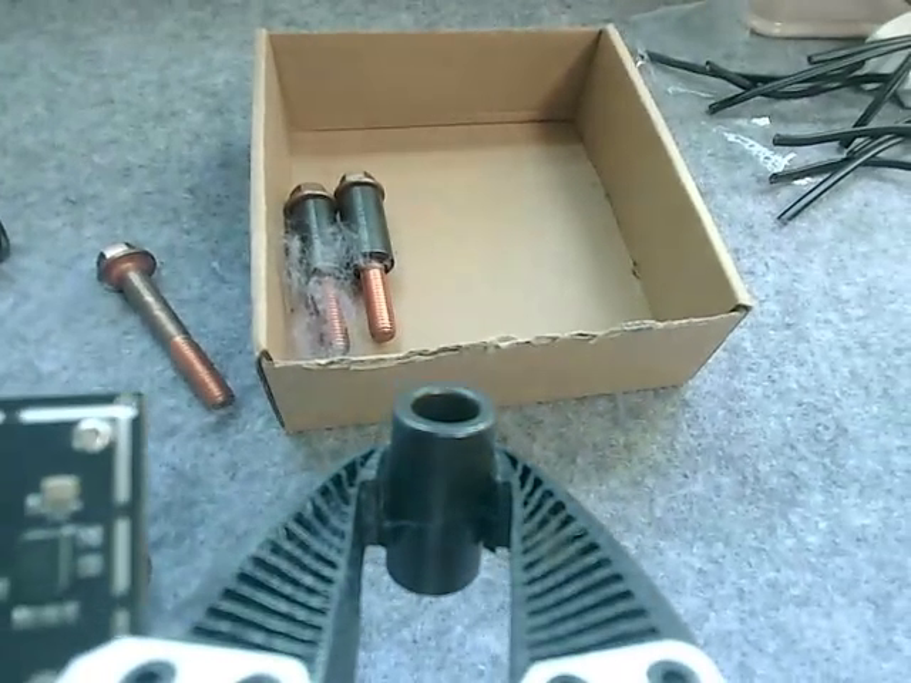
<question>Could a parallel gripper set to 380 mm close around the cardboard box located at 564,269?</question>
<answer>yep</answer>
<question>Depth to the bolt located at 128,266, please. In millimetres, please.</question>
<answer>~234 mm</answer>
